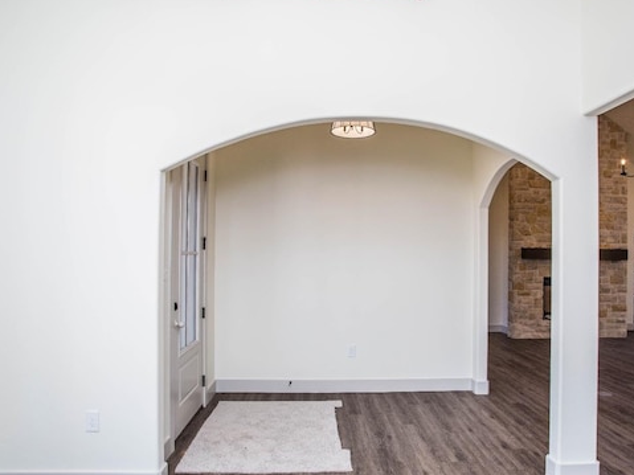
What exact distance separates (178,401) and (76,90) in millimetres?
2333

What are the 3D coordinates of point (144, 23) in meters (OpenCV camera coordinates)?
(-1.06, -1.33, 2.71)

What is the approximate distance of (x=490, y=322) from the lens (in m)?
8.06

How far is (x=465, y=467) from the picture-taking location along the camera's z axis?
277cm

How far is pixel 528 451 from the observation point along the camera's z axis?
9.74ft

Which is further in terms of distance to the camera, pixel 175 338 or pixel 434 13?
pixel 175 338

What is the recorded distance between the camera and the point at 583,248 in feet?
8.42

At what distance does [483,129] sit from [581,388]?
5.89 ft

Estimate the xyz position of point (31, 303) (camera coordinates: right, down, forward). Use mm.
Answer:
(-1737, 409, 2648)

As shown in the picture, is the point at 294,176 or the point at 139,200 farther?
the point at 294,176

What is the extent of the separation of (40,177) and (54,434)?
1578mm

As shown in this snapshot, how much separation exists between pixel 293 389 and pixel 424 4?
3.66m

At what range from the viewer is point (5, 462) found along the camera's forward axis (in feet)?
8.58

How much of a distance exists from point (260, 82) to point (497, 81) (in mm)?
1530

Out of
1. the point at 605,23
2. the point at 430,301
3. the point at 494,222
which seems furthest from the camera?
the point at 494,222

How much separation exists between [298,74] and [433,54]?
883mm

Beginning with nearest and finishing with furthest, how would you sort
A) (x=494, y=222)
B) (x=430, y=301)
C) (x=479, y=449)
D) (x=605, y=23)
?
(x=605, y=23)
(x=479, y=449)
(x=430, y=301)
(x=494, y=222)

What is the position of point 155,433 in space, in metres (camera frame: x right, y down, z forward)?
(-0.99, 1.21, 2.58)

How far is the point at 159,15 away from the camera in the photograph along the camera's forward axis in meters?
2.71

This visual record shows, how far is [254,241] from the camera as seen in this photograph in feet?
14.6

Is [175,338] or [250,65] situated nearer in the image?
[250,65]

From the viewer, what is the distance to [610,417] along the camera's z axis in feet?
11.8

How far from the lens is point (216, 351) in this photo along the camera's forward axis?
439 cm
